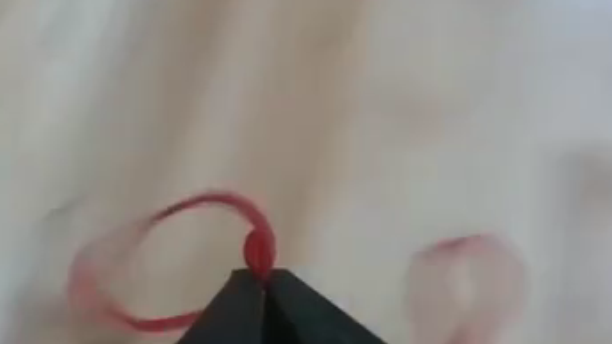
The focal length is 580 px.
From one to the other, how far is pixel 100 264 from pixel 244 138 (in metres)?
0.064

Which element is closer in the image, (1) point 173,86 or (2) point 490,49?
(1) point 173,86

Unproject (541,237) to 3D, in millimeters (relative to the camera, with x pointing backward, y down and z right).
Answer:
(-230, 25, 86)

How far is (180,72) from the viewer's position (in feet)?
0.641

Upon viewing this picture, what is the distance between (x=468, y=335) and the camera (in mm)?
207

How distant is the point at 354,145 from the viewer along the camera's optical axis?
212 millimetres

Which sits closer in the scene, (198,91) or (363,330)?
(363,330)

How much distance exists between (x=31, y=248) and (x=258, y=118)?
8.7 cm

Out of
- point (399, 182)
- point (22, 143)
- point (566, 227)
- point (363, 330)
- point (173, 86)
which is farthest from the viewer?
point (566, 227)

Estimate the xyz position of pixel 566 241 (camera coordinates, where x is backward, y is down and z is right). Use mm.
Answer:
(-234, 26, 96)

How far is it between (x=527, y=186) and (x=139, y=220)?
14.8cm

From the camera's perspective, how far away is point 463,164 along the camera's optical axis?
0.744 feet

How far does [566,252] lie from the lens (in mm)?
232

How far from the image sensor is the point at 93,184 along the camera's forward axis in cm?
17.3

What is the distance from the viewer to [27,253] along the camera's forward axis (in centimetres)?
16.1

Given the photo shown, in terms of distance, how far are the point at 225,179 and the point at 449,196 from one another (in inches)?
3.31

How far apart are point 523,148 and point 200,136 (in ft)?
0.420

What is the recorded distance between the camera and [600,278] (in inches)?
9.23

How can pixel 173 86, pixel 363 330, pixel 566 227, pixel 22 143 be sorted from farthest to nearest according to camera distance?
pixel 566 227, pixel 173 86, pixel 22 143, pixel 363 330

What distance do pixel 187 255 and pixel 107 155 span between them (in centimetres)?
4.1

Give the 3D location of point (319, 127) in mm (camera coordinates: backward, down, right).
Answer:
(-209, -16, 4)

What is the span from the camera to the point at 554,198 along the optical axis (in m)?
0.238

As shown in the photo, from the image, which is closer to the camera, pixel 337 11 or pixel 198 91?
pixel 198 91
